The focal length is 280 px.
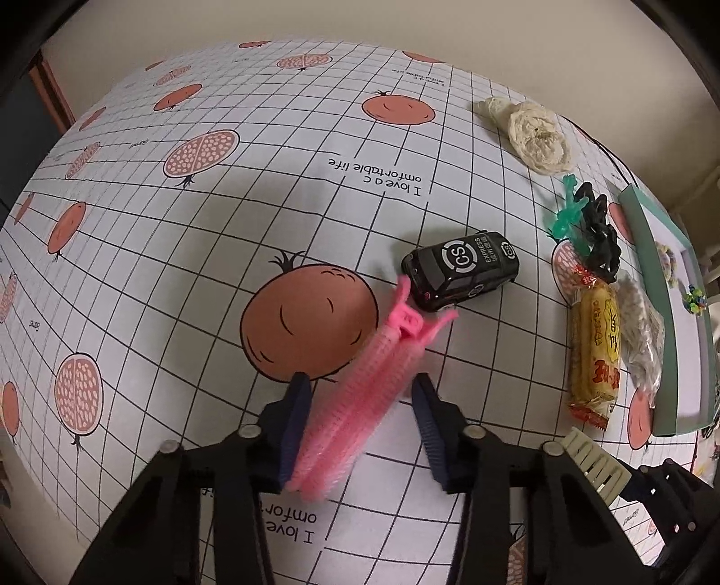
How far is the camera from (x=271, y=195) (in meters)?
0.163

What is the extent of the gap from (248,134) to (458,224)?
184 millimetres

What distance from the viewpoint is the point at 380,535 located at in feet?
0.343

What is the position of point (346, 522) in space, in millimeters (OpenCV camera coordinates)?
(-6, 104, 106)

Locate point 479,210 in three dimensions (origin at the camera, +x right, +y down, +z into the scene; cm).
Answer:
(8.4, -6.9, 17.1)

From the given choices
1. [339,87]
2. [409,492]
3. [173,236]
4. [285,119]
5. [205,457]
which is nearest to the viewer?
[205,457]

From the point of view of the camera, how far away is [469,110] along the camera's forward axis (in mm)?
223

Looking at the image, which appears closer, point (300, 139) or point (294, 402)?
point (294, 402)

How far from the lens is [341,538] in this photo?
103 millimetres

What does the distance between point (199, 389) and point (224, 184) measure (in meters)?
0.138

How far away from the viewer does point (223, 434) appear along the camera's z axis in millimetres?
117

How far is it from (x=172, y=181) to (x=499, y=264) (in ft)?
0.783

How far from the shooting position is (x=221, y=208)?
15.9 cm

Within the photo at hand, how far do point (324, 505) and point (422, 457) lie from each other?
5.4 cm

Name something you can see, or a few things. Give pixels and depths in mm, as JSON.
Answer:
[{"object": "black toy car", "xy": [461, 270], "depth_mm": 122}, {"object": "pomegranate-print tablecloth", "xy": [225, 225], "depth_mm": 155}, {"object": "pink hair-roller clip", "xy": [360, 391], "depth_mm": 110}]

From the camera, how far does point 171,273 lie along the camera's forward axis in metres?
0.142

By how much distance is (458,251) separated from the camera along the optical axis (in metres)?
0.125

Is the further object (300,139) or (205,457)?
(300,139)
